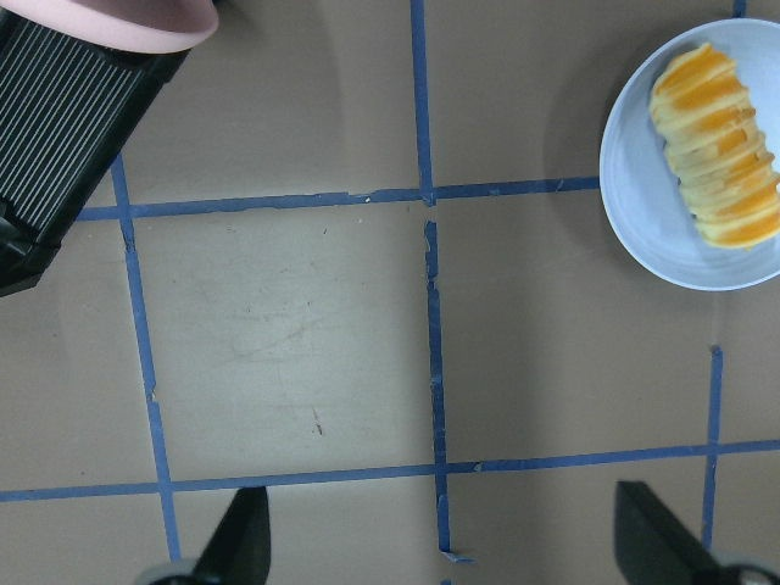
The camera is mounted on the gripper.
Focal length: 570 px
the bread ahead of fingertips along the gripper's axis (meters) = 0.258
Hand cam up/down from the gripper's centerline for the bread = up
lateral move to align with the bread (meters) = 0.203 to the right
